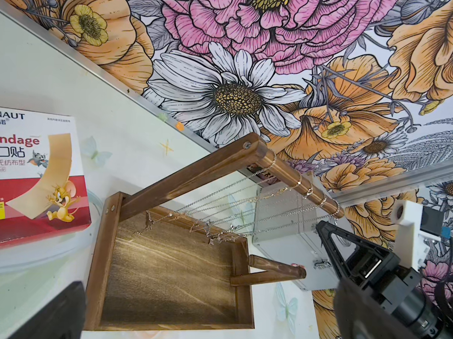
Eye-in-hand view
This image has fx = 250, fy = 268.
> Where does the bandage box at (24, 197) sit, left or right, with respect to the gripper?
left
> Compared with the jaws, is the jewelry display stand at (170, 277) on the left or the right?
left
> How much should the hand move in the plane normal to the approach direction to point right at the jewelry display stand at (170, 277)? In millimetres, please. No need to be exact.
left 69 millimetres; down 255 millimetres
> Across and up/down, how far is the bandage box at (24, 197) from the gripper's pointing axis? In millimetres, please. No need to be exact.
left 189 millimetres; down 63 millimetres
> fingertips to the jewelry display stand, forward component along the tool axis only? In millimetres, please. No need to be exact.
211 millimetres
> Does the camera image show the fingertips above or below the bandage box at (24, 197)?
below
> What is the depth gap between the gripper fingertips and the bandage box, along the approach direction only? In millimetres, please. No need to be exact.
146 millimetres
